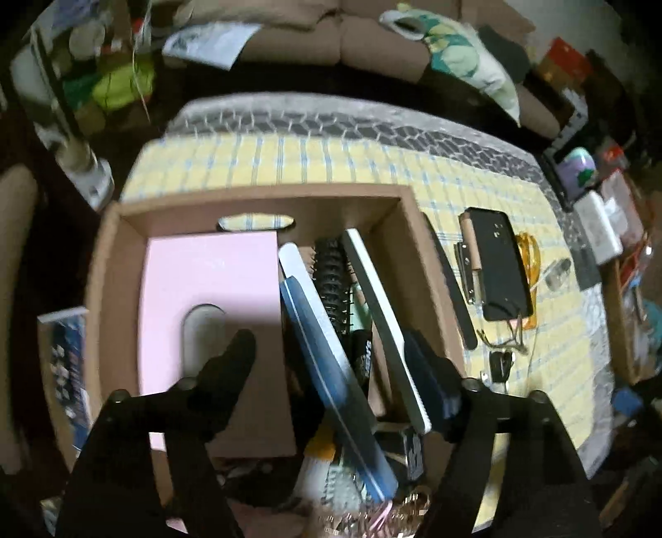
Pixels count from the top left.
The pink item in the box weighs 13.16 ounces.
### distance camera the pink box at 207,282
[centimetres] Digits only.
17.6

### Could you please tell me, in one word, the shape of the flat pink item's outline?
Rectangular

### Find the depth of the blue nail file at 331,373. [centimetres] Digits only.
15.8

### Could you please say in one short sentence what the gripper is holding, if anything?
The gripper does not appear to be holding anything.

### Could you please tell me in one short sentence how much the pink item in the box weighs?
The pink item weighs 13.16 ounces.

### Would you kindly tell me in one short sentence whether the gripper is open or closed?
The gripper is open.

